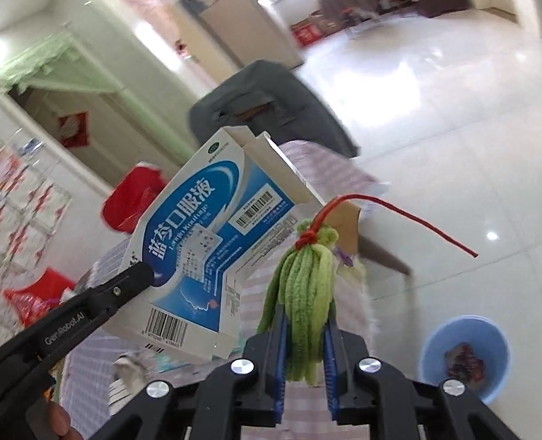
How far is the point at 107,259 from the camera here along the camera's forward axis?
91.1 centimetres

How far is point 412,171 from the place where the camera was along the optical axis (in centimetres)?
120.6

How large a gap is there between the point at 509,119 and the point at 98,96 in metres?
2.936

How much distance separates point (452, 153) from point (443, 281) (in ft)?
2.235

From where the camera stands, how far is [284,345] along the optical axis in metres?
0.089

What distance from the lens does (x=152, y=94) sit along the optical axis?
2.036 meters

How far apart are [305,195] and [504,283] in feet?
2.987

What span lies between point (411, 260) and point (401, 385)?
1.042 metres

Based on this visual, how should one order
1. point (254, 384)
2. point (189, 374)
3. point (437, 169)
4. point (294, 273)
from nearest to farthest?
point (254, 384), point (294, 273), point (189, 374), point (437, 169)

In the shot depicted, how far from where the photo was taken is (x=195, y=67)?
88.49 inches

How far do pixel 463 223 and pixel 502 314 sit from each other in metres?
0.406

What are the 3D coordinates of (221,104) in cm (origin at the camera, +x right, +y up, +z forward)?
(-21.2, 47.7, 105.4)

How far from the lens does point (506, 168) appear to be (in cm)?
86.9

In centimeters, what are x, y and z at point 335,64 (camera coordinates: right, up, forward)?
(65.8, 173.8, 262.4)

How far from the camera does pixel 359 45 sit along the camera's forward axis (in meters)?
2.627

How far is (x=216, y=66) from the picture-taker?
2833 millimetres

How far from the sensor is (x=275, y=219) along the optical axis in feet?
0.779

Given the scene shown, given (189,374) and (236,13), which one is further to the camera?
(236,13)

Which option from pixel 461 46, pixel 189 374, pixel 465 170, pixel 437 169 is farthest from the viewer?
pixel 461 46

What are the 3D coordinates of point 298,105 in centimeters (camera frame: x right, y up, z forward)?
(9.7, 44.1, 98.9)

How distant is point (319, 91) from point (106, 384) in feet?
8.674

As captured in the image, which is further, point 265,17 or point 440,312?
point 265,17

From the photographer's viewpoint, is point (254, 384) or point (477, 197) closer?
point (254, 384)
